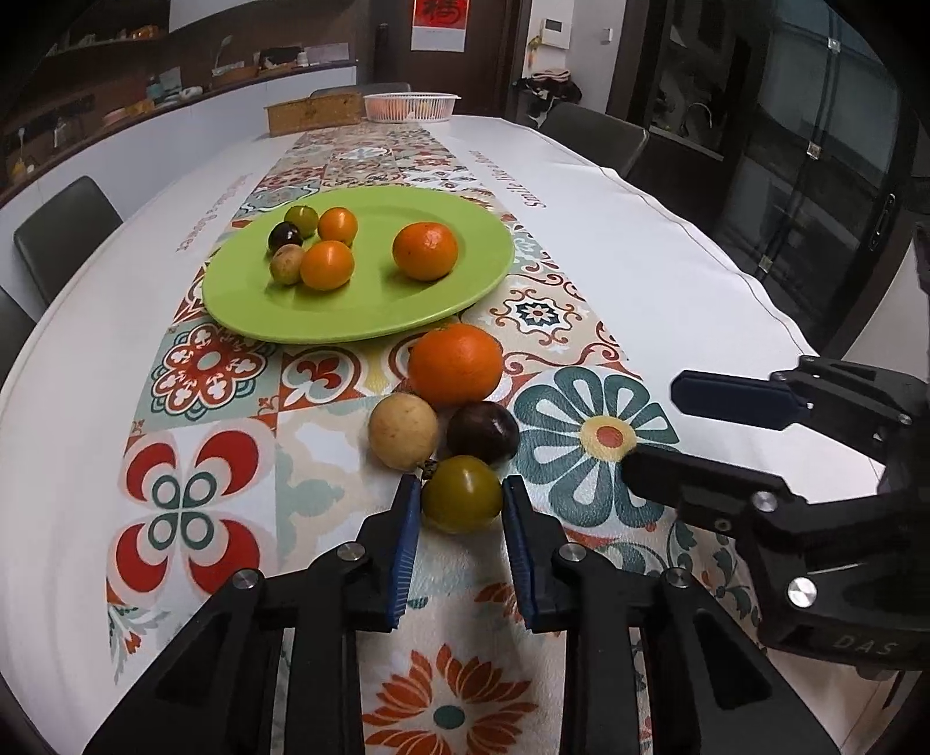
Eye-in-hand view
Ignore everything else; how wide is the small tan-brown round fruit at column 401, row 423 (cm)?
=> 2.8 centimetres
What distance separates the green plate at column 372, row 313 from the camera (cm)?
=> 17.8 centimetres
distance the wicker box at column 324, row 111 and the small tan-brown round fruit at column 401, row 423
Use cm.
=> 97.9 centimetres
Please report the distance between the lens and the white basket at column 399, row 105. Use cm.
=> 67.2 centimetres
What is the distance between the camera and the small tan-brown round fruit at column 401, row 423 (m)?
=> 0.128 metres
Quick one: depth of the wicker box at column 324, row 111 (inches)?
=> 26.1 inches
